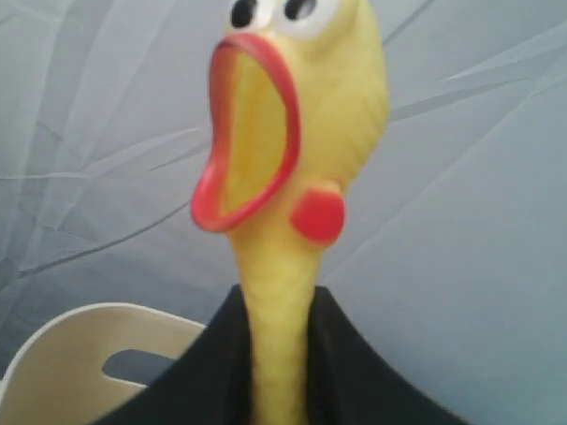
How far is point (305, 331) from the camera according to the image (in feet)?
0.339

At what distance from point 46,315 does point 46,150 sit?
0.202 meters

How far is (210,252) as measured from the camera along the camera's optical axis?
1.443ft

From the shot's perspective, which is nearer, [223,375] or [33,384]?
[223,375]

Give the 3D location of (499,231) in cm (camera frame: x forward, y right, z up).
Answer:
(45.4, 20.9, -1.8)

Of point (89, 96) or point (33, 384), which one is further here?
point (89, 96)

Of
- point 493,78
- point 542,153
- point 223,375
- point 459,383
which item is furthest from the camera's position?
point 459,383

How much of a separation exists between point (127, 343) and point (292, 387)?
0.136m

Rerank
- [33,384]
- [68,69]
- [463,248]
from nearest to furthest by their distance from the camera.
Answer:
[33,384] < [68,69] < [463,248]

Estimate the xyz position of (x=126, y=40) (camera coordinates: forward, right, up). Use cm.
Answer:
(31.2, -10.7, 11.8)

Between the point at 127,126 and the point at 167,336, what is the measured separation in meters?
0.189

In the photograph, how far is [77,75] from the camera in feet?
1.066

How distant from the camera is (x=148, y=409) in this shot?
0.216 feet

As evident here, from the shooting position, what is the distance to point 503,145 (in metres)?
0.393

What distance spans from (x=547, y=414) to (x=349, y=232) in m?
0.483

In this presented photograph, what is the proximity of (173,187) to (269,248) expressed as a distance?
30.8 cm

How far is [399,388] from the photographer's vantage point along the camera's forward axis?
0.074 metres

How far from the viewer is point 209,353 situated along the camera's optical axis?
0.274 ft

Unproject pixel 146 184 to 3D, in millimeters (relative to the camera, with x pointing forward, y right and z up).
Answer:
(386, -115, 23)

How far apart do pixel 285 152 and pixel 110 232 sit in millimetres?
361

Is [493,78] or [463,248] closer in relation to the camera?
[493,78]

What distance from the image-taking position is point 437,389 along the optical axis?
62.0cm

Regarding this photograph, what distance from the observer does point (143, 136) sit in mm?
358
